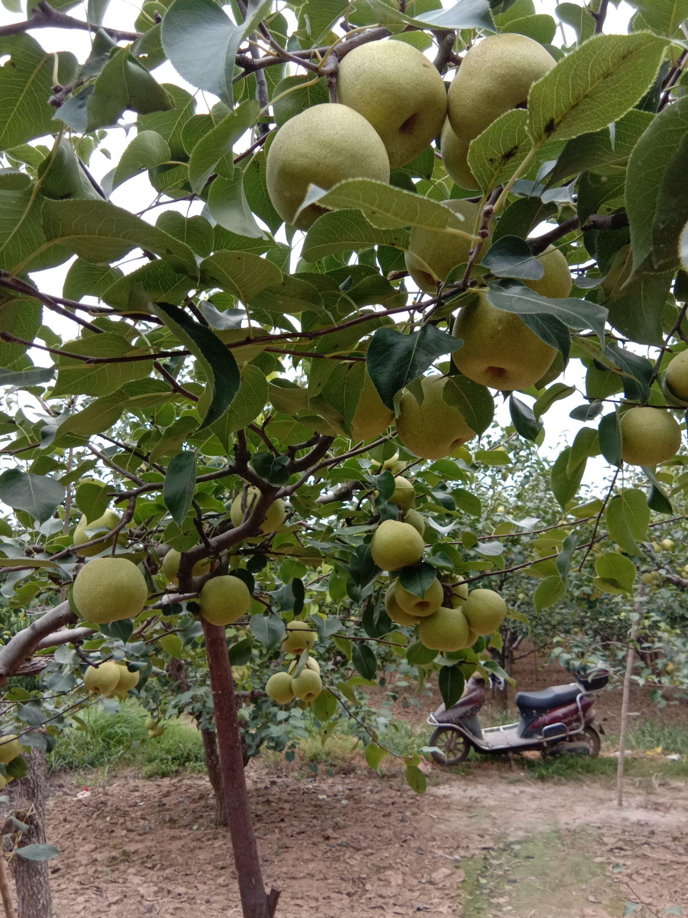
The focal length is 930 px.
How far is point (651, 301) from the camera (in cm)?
109.3
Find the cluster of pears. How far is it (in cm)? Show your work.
Position in the image: (288, 677)
Edges: (292, 701), (303, 621)
Apparent span = sqrt((303 - 292)^2 + (701 - 621)^2) = 81 px
True span: about 18.0 cm
Depth = focal length * true span / apparent span = 930 * 18.0 / 81 = 206.7 cm
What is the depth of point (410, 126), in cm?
109.1
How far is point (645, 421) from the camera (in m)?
1.280
